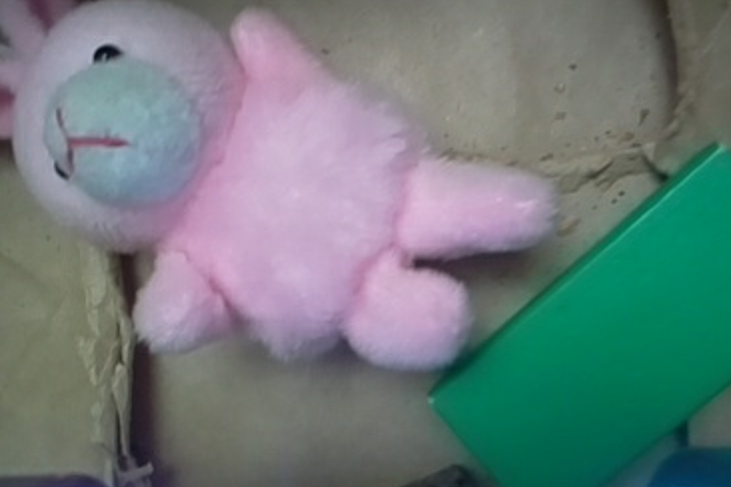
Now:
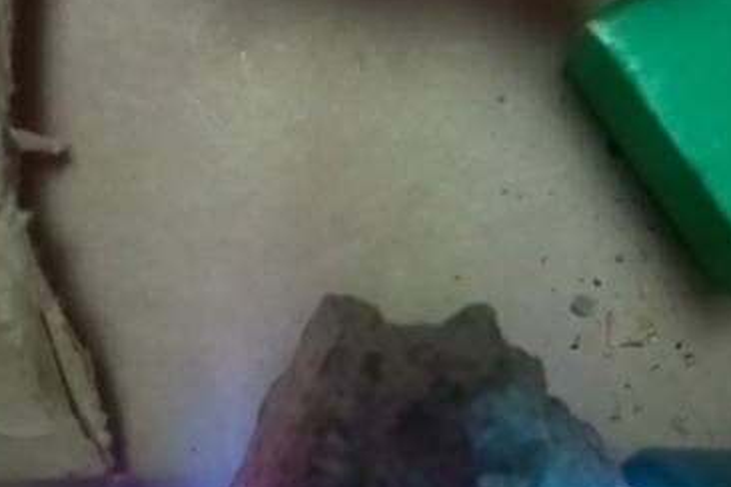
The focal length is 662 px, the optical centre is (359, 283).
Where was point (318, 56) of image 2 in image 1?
[303, 396]
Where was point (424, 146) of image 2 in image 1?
[366, 435]
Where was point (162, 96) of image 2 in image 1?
[227, 428]
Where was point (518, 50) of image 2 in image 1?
[409, 375]
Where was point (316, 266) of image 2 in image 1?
out of view
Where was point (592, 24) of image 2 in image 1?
[427, 397]
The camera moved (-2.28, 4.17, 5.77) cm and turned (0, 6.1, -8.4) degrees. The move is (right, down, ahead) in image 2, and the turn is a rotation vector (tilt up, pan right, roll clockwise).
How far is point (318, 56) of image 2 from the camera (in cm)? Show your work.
Match in image 1: (303, 396)
Lens distortion: small
Without the rotation = (303, 396) rotated by (0, -6.1, 8.4) degrees = (215, 383)
Disparity in y = 383 - 56 = 327 px
Pixels from centre = 383 - 283 = 100 px
Depth = (focal length · move down - pixels from centre · move ahead) / disparity = (662 · 4.17 - 100 · 5.77) / 327 = (2760.54 - 577) / 327 = 2183.54 / 327 = 6.7 cm
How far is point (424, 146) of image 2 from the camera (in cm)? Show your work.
Match in image 1: (366, 435)
Lens distortion: small
Without the rotation = (366, 435) rotated by (0, -6.1, 8.4) degrees = (273, 430)
Disparity in y = 430 - 146 = 284 px
Pixels from centre = 430 - 283 = 147 px
Depth = (focal length · move down - pixels from centre · move ahead) / disparity = (662 · 4.17 - 147 · 5.77) / 284 = (2760.54 - 848.19) / 284 = 1912.35 / 284 = 6.7 cm
